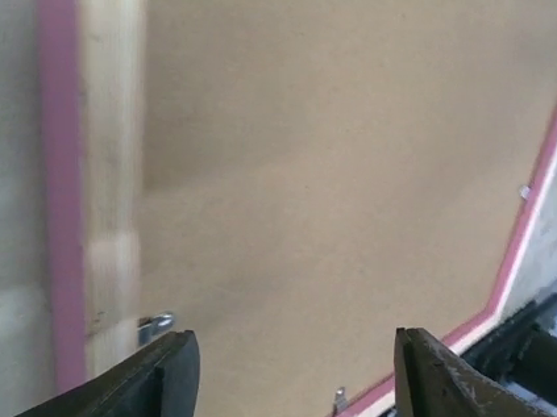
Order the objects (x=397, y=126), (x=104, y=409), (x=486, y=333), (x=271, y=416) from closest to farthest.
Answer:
(x=104, y=409) → (x=397, y=126) → (x=271, y=416) → (x=486, y=333)

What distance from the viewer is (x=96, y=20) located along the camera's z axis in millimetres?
140

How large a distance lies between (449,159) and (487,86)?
44 mm

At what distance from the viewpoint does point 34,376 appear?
0.168 m

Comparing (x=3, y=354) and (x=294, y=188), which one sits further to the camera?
(x=294, y=188)

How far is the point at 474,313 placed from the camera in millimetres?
451

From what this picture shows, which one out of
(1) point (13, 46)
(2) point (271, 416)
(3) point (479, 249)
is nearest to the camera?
(1) point (13, 46)

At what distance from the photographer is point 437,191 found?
308 millimetres

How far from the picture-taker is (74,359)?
175 mm

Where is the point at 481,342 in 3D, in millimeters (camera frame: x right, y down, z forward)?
(181, 119, 483)

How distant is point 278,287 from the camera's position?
0.237m

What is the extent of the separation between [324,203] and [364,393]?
0.169 m

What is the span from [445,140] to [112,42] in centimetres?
19.2

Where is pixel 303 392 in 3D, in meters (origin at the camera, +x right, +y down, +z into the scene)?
(0.013, 0.096, 0.290)

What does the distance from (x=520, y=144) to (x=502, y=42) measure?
0.097m

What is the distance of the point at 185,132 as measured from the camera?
6.74 inches

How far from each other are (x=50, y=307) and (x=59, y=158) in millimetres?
43

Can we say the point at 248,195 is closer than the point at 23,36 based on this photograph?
No

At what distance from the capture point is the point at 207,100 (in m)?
0.173

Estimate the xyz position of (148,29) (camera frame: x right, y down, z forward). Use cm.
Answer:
(-3.3, -4.5, 15.0)

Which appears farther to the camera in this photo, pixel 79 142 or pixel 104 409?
pixel 79 142

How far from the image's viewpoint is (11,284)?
151mm

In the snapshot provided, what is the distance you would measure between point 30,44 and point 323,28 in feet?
0.319
